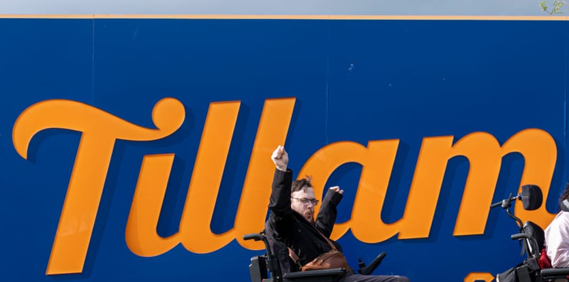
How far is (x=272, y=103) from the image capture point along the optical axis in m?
7.07

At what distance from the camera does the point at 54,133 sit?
7371 mm

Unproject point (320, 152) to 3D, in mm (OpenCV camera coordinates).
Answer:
(257, 80, 6966)

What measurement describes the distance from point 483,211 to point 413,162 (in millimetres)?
599

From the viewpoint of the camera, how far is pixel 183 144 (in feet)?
23.6

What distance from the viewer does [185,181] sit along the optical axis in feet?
23.6

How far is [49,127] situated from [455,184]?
2937 millimetres

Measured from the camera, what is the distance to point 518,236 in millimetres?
5949

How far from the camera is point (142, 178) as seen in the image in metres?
7.22

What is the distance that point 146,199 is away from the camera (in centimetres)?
722

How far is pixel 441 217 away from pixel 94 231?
97.6 inches

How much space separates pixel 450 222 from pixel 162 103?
7.29 ft

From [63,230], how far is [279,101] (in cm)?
180

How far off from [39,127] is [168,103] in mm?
950

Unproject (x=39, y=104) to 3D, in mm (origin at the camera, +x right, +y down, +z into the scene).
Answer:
(-1729, -261, 7395)

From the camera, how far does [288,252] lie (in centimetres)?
617

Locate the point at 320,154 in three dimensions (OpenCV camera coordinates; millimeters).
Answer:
(257, 99, 6966)

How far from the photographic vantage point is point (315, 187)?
6.93 m
